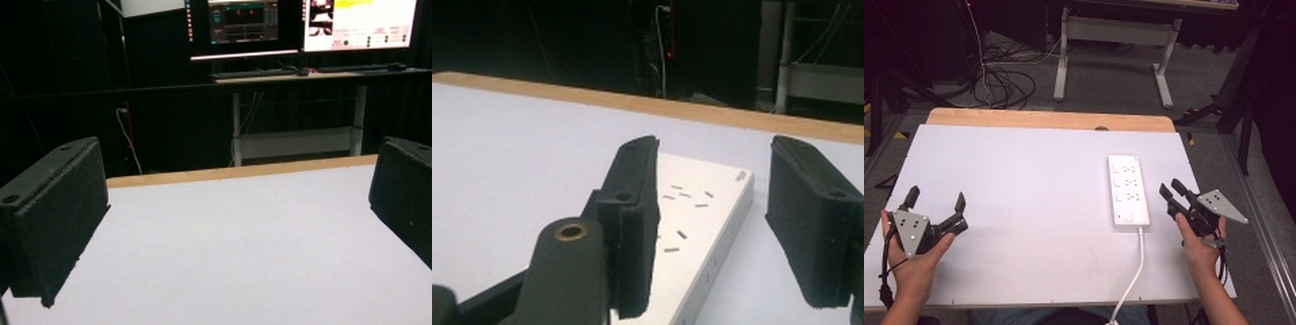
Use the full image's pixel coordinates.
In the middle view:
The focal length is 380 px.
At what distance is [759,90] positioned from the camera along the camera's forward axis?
2204mm

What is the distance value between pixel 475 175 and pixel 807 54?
75.44 inches

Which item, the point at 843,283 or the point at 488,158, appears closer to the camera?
the point at 843,283

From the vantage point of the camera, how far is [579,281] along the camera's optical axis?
0.058 meters

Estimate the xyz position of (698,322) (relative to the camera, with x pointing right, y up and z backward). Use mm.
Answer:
(27, -82, -201)

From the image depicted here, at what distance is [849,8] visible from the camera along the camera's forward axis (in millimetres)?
1734

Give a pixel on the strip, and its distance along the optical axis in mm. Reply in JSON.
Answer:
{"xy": [697, 204], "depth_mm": 248}

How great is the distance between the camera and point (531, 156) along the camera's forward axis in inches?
14.60

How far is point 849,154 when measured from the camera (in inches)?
13.61

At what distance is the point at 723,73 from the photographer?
6.632ft

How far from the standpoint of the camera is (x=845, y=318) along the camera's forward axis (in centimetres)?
19.6

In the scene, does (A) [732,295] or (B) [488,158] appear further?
(B) [488,158]

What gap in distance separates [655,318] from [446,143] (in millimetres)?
323

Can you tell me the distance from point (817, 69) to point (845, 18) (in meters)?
0.352

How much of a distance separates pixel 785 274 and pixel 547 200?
0.182m

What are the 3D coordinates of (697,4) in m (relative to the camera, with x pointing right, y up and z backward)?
(0.268, 0.851, -2.009)

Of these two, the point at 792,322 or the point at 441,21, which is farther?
the point at 441,21

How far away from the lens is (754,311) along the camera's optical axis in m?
0.204
